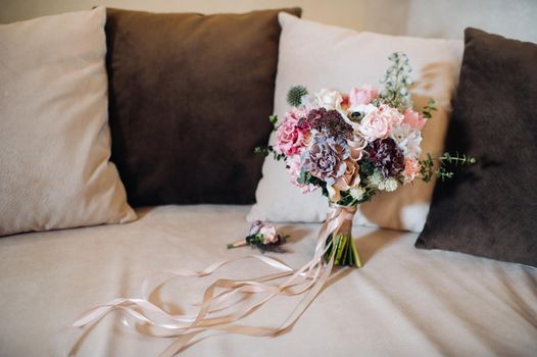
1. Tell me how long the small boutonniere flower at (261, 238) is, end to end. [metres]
0.13
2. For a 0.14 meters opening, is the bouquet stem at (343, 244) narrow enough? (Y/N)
Y.
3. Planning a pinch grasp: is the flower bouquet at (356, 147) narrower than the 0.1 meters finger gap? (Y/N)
N.
